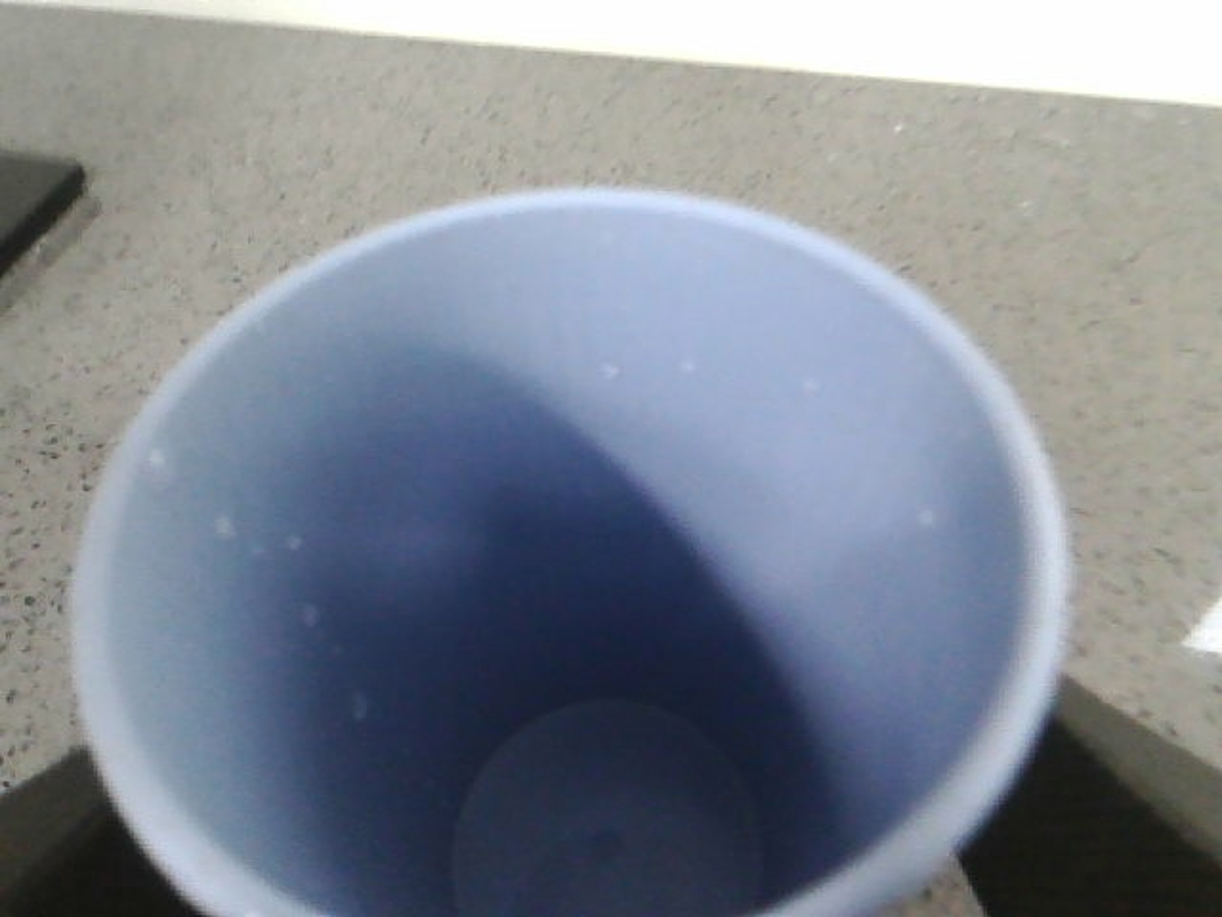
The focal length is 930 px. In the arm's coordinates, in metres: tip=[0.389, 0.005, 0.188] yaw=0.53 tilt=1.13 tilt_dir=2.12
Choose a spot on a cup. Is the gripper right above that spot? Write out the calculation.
Cup: at (583, 554)
Spot straight below the gripper: (641, 853)
Error right in the image ≈ -0.006 m
Error up in the image ≈ 0.023 m
Image right, in the arm's axes = (cos(yaw), sin(yaw)) = (cos(0.53), sin(0.53)) = (0.863, 0.506)
Image up, in the arm's axes = (-sin(yaw), cos(yaw)) = (-0.506, 0.863)
Move = error right × image right + error up × image up = -0.006 × (0.863, 0.506) + 0.023 × (-0.506, 0.863) = (-0.017, 0.017) m
Target = tip + move = (0.389, 0.005) + (-0.017, 0.017) = (0.372, 0.022) m
Length of the move = √((-0.017)² + 0.017²) = 0.024 m
Lined up (within 0.02 m)? 0.024 ≥ 0.02, so no
